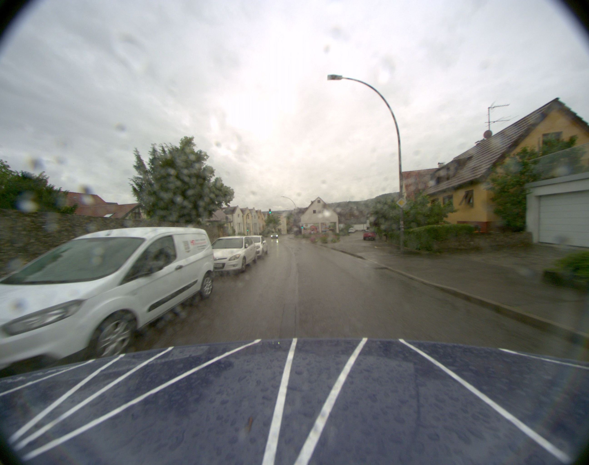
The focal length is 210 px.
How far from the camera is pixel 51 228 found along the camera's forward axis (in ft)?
18.0

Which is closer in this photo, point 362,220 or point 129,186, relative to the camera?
point 129,186

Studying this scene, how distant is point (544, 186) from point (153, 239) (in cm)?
1413

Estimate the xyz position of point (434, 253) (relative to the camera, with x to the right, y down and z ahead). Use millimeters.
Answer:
(6943, 907, 10351)

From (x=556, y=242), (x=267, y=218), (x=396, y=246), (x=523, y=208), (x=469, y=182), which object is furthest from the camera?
(x=267, y=218)

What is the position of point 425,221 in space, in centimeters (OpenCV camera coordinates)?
(841, -85, 1339)

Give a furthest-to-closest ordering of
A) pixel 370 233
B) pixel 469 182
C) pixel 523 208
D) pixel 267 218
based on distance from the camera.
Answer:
1. pixel 267 218
2. pixel 370 233
3. pixel 469 182
4. pixel 523 208

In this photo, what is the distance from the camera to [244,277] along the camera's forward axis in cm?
812

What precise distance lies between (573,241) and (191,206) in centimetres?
1921

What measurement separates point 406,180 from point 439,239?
72.1 feet

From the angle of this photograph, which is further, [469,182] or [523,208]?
[469,182]

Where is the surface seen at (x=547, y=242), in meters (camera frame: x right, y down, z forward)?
(10.90, 0.35, 8.95)

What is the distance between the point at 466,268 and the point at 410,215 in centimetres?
700

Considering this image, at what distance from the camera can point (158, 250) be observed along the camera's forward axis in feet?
12.0

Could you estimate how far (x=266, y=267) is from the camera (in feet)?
33.5

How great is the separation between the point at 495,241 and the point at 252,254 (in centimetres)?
1153

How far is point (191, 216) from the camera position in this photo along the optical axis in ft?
48.7

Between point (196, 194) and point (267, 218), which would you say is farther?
point (267, 218)

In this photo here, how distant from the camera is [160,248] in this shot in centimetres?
364

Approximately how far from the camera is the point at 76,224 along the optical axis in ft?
20.1

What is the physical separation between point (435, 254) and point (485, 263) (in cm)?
246

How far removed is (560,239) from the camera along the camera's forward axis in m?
8.44

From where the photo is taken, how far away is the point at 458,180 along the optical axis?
14.6 meters
